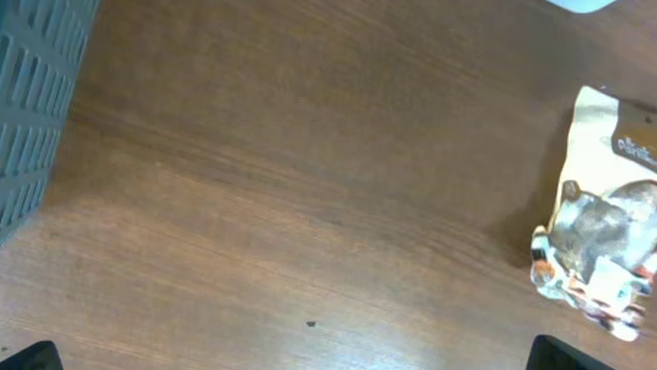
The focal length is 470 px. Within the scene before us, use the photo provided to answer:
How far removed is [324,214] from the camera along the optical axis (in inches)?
17.54

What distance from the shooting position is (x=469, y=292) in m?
0.490

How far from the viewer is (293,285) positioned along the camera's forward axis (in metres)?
0.442

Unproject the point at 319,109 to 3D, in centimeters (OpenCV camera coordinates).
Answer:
(-0.9, -6.9, 43.9)

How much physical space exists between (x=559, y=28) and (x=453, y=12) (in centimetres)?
12.0

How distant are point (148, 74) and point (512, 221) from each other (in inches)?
15.08

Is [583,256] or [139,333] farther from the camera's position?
[583,256]

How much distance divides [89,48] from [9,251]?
183 mm

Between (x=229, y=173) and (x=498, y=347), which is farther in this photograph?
(x=498, y=347)

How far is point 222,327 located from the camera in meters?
0.427

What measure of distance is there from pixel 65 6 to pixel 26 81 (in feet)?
0.188

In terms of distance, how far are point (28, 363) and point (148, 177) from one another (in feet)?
1.122

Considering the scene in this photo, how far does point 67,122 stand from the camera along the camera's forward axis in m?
0.381

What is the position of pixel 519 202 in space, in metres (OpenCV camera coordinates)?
(0.198, 0.018, 0.500)

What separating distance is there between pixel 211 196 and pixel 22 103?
0.204m

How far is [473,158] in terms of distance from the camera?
19.01 inches

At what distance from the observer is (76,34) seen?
303 millimetres

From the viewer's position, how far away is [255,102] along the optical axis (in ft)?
1.388

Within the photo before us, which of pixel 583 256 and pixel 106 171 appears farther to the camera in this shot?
pixel 583 256

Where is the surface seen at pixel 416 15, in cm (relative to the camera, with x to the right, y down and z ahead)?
(8.3, -16.1, 45.9)

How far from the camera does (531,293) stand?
510 millimetres
